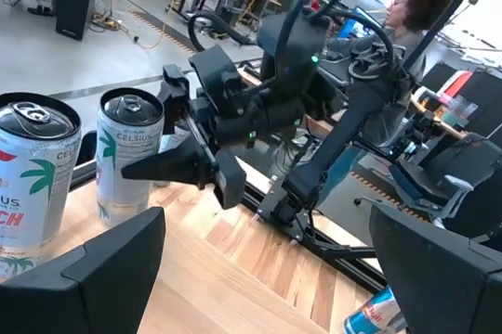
where's the white canned beverage at (31, 123) from the tool tip, lateral vertical and depth
I need it in cm. Format: JSON Positive means right and down and forward. -> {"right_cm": -14.5, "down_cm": -1.7, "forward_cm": 9.5}
